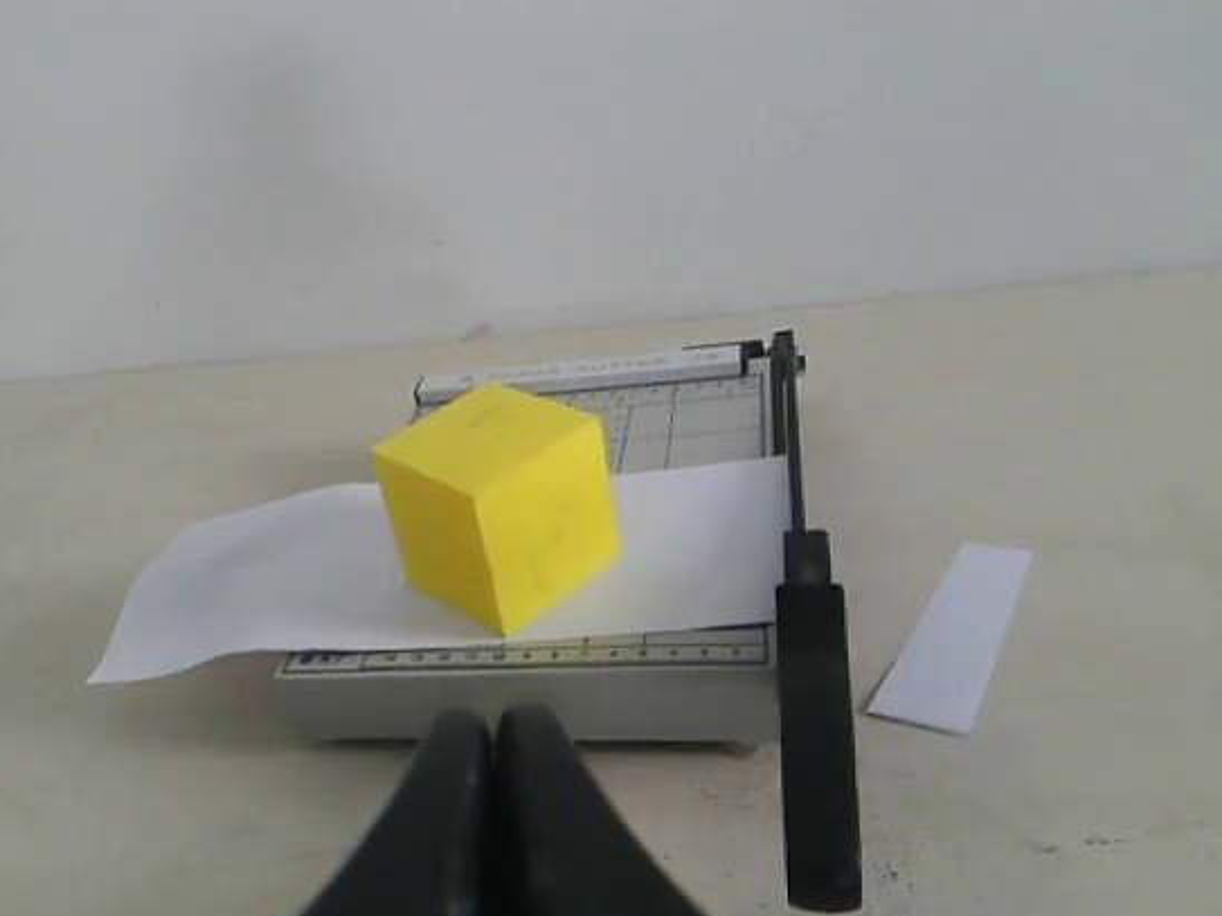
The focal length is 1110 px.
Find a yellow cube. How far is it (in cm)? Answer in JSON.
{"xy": [498, 480], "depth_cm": 36.9}
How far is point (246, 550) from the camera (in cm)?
47.5
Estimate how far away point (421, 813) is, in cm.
9.1
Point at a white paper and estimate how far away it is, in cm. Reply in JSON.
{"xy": [935, 687], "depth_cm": 38.4}
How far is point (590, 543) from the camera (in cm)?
40.7
